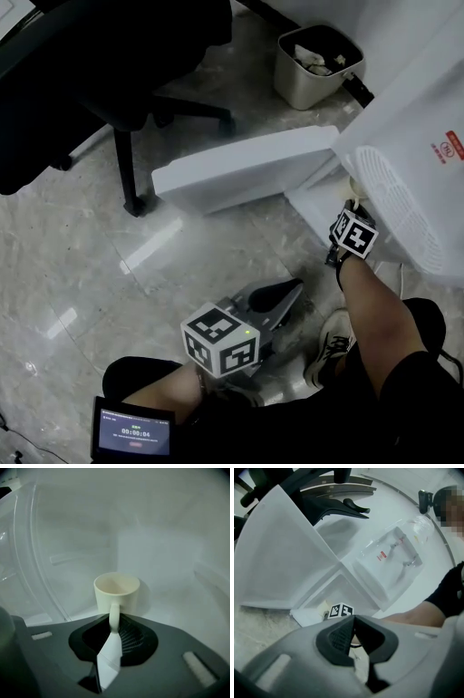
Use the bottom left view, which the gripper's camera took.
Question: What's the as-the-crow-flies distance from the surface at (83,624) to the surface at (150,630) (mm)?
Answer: around 72 mm

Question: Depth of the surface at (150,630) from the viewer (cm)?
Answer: around 5.6 cm

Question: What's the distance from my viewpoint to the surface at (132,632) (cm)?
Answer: around 6.9 cm

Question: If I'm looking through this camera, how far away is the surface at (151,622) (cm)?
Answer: around 7.1 cm

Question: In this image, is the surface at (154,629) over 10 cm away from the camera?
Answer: no

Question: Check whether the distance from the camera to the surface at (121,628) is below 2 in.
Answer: no

